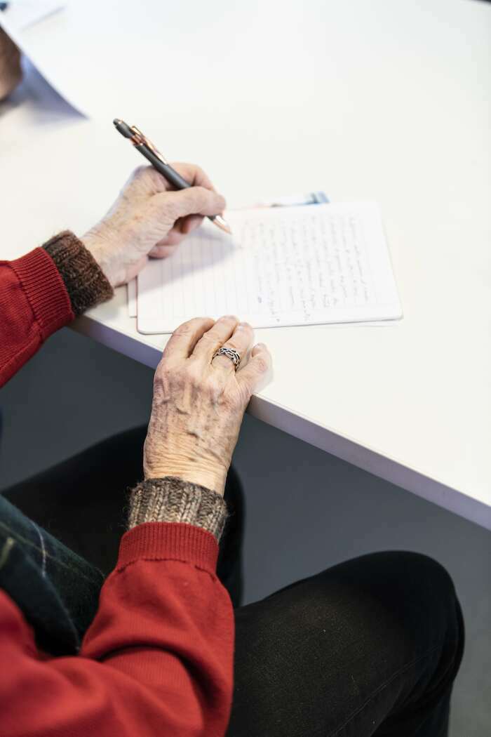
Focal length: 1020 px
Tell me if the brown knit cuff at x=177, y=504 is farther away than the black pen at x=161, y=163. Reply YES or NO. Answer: NO
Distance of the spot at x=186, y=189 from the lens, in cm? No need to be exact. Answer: 84
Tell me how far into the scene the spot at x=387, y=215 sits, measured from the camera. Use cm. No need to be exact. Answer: 87
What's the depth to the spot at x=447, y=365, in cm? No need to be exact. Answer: 78
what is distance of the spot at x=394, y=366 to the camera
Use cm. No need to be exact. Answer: 78
